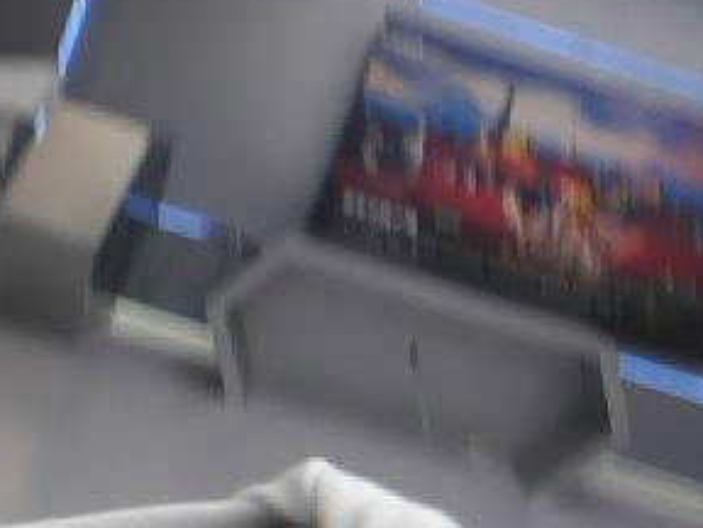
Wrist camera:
**the depth at the spot at pixel (255, 196)? A rough figure will do.**
approx. 11 ft

